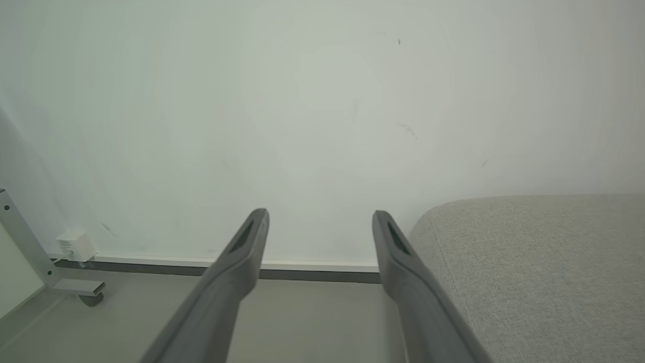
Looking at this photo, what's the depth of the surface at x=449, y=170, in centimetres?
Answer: 57.3 centimetres
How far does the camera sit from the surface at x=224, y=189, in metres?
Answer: 0.683 metres
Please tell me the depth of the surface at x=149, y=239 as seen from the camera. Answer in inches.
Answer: 31.5 inches
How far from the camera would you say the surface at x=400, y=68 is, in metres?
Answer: 0.508 metres
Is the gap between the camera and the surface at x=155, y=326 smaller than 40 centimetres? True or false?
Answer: false
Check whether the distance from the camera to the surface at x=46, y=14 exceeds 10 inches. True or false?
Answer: true
